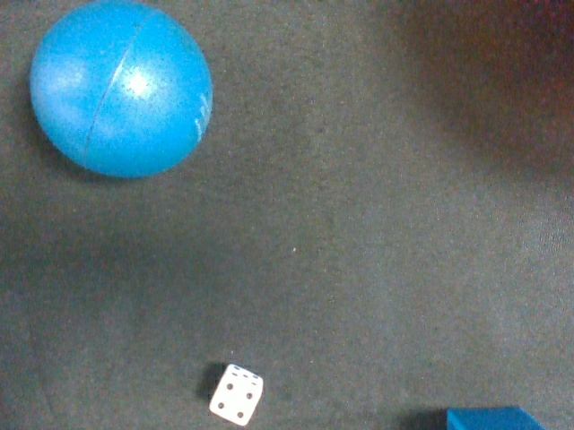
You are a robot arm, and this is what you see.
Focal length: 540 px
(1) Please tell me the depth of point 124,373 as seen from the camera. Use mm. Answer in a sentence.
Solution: In this image, the depth of point 124,373 is roughly 233 mm.
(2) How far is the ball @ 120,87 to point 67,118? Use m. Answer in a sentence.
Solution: Point 67,118 lies at a distance from the ball @ 120,87 of about 0.021 m.
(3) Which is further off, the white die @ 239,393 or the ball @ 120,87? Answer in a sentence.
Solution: Between the white die @ 239,393 and the ball @ 120,87, the one lying at greater depth is the white die.
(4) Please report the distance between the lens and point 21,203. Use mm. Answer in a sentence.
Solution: Looking through the camera, point 21,203 is about 233 mm away.
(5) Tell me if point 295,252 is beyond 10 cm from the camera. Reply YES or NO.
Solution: YES
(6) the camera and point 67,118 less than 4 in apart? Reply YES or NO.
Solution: NO
